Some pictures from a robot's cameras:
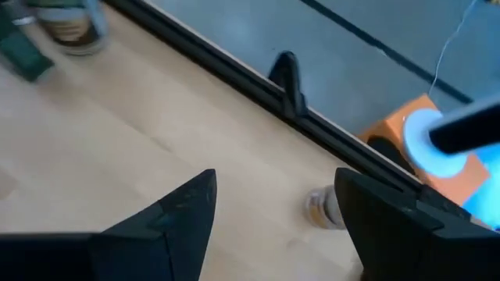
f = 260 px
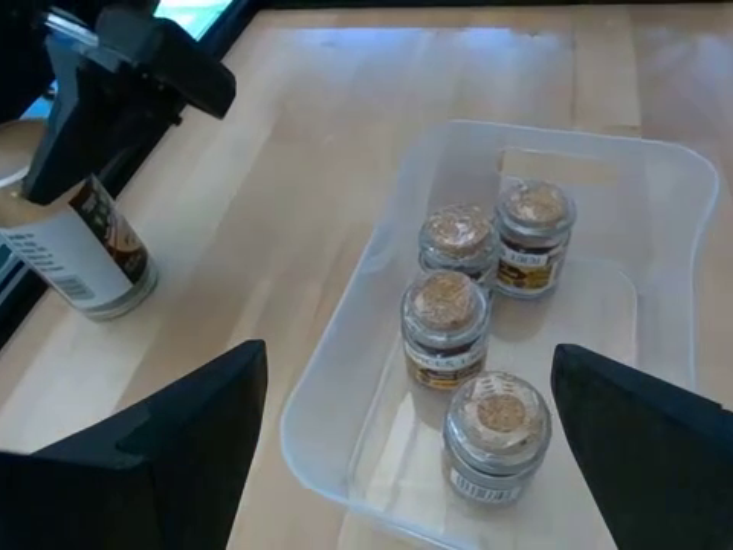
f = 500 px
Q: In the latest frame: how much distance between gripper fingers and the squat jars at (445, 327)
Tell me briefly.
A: My estimate: 0.11 m.
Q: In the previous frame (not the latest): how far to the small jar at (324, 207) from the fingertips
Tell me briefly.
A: 0.15 m in a straight line.
